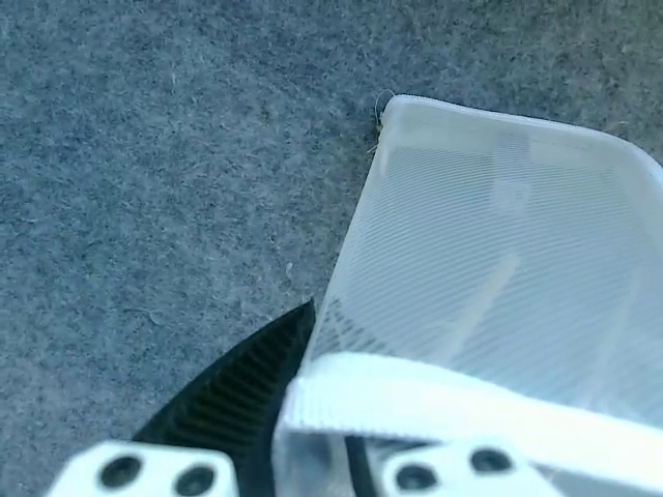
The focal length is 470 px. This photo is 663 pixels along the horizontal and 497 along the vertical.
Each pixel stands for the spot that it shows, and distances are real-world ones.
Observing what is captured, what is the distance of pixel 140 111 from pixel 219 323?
12.3 cm

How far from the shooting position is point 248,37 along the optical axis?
24.9 cm

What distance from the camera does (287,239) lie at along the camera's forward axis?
0.861 ft

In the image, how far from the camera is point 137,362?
26.6 cm

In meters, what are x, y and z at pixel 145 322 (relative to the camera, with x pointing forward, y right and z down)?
(0.264, -0.106, 0.042)

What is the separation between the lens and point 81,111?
25.0cm

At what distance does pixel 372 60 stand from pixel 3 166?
20.5 centimetres

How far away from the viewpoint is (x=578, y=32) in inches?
10.21

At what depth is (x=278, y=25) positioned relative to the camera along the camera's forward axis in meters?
0.249

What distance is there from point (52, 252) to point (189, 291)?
0.076 metres

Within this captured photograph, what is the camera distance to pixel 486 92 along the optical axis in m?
0.260

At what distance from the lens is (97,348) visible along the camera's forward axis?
26.4 cm

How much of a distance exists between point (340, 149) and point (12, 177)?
17.6cm

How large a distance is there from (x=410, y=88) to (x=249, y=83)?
0.088 meters

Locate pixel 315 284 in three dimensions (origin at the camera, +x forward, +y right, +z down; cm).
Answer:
(26.6, -1.1, 2.1)

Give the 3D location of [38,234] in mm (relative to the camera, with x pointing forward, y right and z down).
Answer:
(255, -160, -7)

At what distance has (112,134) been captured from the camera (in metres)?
0.251

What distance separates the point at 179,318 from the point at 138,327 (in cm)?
2.4
